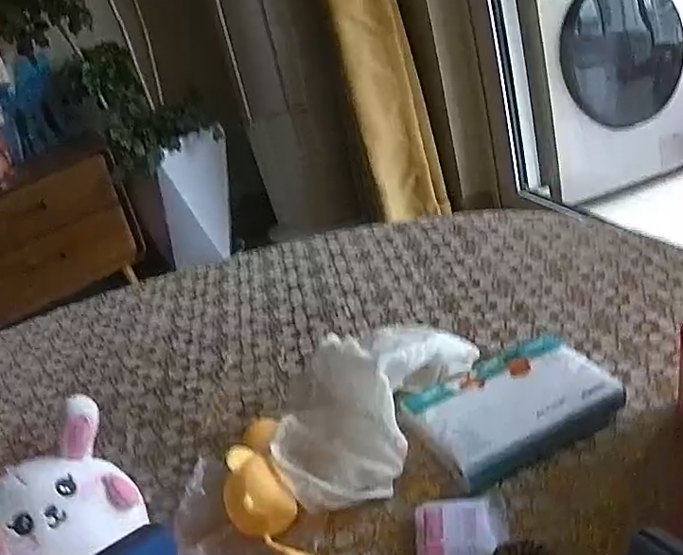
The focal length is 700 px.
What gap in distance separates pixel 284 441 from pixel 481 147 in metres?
1.46

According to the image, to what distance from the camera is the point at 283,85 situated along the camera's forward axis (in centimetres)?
178.7

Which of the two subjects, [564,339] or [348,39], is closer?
[564,339]

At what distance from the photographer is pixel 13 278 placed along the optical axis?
5.636ft

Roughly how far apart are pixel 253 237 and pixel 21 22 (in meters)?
0.94

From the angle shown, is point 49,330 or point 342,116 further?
point 342,116

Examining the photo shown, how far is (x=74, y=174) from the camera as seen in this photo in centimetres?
172.0

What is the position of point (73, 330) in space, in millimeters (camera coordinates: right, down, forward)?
(-289, 50, 718)

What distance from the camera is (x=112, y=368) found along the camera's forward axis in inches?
24.29

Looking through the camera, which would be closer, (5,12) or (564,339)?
(564,339)

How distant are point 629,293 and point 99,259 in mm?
1556

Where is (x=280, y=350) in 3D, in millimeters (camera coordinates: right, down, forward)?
(-50, 59, 569)

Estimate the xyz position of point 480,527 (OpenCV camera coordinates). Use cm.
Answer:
(7.0, 12.7, 34.0)

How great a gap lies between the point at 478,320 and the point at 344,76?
4.074 ft

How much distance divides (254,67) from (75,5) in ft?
1.72

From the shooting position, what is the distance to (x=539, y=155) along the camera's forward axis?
1869 mm

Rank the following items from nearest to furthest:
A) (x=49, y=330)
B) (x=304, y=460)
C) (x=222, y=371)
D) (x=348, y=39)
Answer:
1. (x=304, y=460)
2. (x=222, y=371)
3. (x=49, y=330)
4. (x=348, y=39)

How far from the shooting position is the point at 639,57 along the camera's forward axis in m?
1.85

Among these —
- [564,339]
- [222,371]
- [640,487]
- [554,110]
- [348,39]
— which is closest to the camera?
[640,487]

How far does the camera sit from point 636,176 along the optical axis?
6.455 ft

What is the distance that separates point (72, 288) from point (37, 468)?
1555 millimetres

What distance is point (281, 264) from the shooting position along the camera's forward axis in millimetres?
722

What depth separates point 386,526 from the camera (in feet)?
1.21
